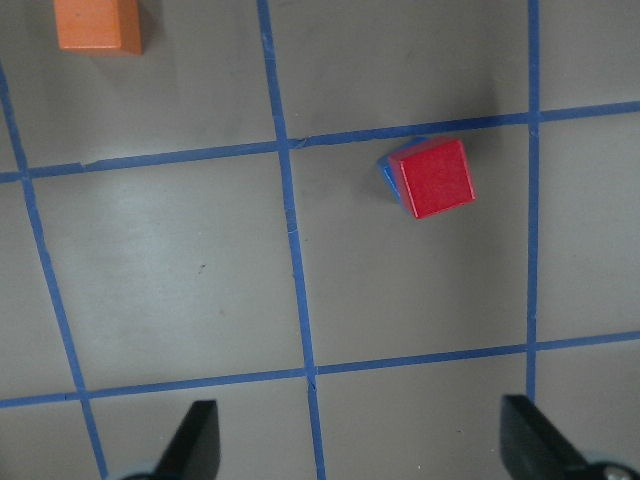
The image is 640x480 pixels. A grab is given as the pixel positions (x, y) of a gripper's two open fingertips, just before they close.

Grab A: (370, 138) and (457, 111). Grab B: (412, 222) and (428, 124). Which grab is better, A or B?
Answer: B

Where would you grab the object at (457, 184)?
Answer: [[386, 190], [470, 160]]

